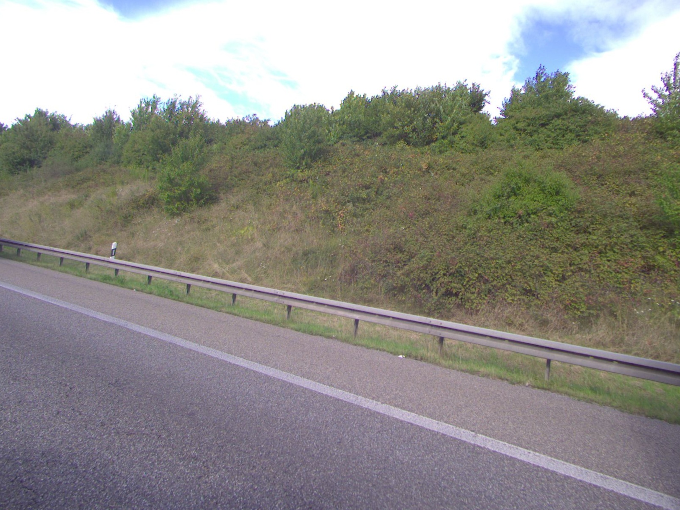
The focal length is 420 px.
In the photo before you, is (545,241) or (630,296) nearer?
(630,296)

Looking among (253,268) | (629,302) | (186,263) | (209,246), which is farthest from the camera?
(209,246)

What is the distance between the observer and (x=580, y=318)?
34.2 ft

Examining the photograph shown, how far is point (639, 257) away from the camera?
11.1m

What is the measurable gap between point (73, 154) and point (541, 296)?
51404 millimetres

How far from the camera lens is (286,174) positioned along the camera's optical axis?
25627 mm

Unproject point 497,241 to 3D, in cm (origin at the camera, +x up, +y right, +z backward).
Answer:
(40, 475, -1248)

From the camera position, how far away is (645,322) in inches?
363

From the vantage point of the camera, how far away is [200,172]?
2988cm

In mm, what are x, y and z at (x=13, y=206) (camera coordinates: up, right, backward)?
(3855, -27250, -36110)

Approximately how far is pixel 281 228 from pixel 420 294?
9881 millimetres

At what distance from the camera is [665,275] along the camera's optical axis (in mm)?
11073

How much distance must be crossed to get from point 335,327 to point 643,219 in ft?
34.1

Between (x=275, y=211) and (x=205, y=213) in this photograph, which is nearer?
(x=275, y=211)

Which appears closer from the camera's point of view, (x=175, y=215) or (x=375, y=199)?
(x=375, y=199)

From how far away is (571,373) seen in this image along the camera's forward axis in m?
8.76

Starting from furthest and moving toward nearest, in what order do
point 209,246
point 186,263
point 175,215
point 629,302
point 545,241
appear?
1. point 175,215
2. point 209,246
3. point 186,263
4. point 545,241
5. point 629,302

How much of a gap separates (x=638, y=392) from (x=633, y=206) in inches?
323

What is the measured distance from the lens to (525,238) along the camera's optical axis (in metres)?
12.6

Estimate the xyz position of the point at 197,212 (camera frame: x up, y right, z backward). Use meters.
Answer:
(2.31, -8.14, -24.30)

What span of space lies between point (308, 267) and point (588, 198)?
10123 mm

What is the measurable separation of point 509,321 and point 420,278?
2851mm

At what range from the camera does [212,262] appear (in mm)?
17589
